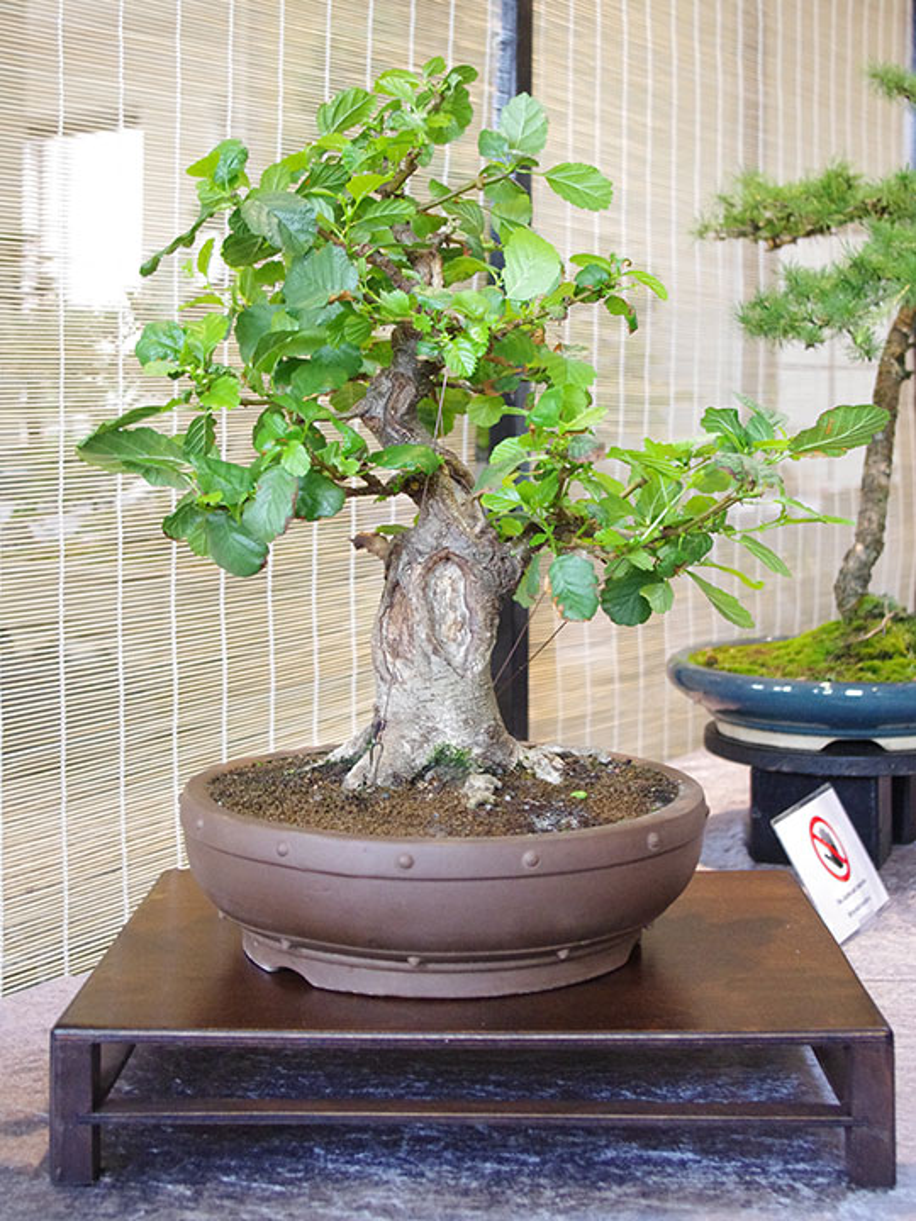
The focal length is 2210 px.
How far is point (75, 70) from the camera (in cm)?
217.4
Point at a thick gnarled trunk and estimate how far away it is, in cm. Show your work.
Position in the image: (431, 609)
Edge pixels: (407, 341), (428, 762)
Span in pixels = sqrt((428 - 407)^2 + (762 - 341)^2) = 422 px
True span: about 35.2 cm
Depth = focal length * true span / span in pixels = 2210 * 35.2 / 422 = 184.3 cm
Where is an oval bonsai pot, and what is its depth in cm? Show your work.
Position in the image: (441, 894)
Edge pixels: (207, 894), (675, 894)
Span in pixels = 675 - 207 = 468 px
True span: about 35.6 cm
Depth = focal length * true span / span in pixels = 2210 * 35.6 / 468 = 168.1 cm
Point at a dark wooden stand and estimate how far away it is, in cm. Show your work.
Position in the image: (635, 1006)
Edge pixels: (51, 1033), (879, 1020)
Span in pixels = sqrt((879 - 51)^2 + (1033 - 1020)^2) = 828 px
True span: about 62.4 cm
Depth = focal length * true span / span in pixels = 2210 * 62.4 / 828 = 166.6 cm
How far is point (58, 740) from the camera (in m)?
2.220
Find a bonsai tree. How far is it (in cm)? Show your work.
Position in the image: (392, 390)
Edge pixels: (223, 146), (616, 621)
Span in pixels = sqrt((616 - 223)^2 + (621 - 146)^2) = 617 px
True span: about 48.1 cm
Depth = focal length * true span / span in pixels = 2210 * 48.1 / 617 = 172.3 cm
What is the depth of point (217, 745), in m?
2.415
